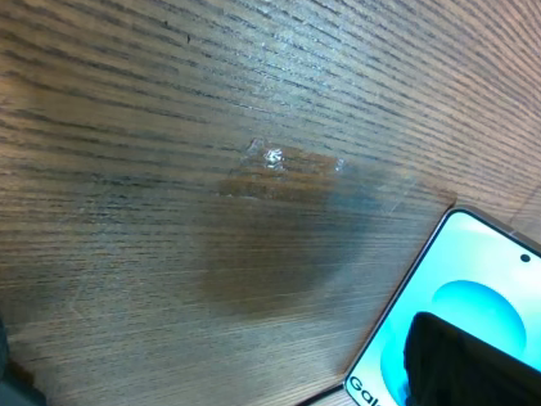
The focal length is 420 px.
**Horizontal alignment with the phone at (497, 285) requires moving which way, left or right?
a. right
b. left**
a

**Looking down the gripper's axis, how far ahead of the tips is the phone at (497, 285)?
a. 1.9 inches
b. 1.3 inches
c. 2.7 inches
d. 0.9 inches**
c

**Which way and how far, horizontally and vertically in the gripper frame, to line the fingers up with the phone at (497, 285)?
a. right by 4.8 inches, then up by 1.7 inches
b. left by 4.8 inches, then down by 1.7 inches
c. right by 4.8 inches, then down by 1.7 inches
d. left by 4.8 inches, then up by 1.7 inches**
c

